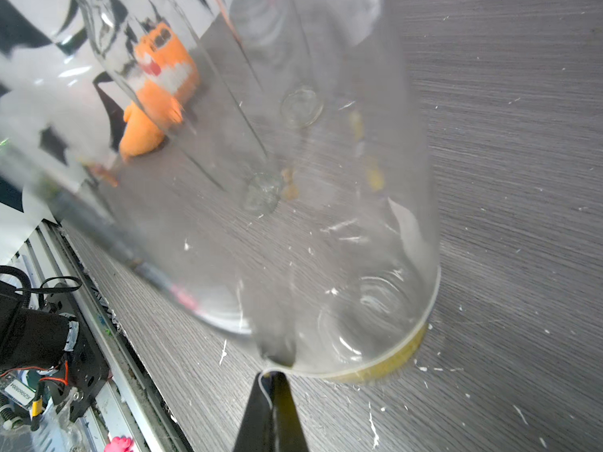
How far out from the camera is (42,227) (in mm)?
472

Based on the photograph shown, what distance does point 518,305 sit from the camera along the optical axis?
193mm

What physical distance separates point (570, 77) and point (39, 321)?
22.28 inches

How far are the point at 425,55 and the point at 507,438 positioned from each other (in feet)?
1.067

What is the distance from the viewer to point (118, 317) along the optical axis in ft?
1.031

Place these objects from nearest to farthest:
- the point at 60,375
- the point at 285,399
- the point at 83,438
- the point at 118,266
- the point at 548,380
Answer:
1. the point at 285,399
2. the point at 548,380
3. the point at 83,438
4. the point at 60,375
5. the point at 118,266

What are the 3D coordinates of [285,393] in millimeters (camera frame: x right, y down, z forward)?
(-5, 47, 80)

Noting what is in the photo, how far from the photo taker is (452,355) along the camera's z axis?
192 mm

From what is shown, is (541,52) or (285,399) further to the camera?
(541,52)

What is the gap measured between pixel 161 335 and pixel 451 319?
0.906 feet

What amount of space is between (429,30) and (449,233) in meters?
0.239

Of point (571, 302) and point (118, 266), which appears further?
point (118, 266)

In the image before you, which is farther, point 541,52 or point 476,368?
point 541,52

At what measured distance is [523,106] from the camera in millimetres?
251

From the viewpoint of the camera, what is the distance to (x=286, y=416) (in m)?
0.071

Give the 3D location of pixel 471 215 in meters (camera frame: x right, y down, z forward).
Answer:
(0.131, -0.008, 0.227)

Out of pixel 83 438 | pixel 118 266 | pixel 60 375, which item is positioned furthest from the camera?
pixel 118 266

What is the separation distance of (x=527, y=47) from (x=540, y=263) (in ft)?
0.648

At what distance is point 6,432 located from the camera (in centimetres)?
28.9

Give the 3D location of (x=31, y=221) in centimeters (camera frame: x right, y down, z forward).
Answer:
(-53.1, -0.8, 47.5)

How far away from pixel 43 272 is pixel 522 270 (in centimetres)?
62.0

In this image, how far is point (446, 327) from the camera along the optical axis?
0.200 m

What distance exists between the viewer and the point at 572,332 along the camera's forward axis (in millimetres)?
179
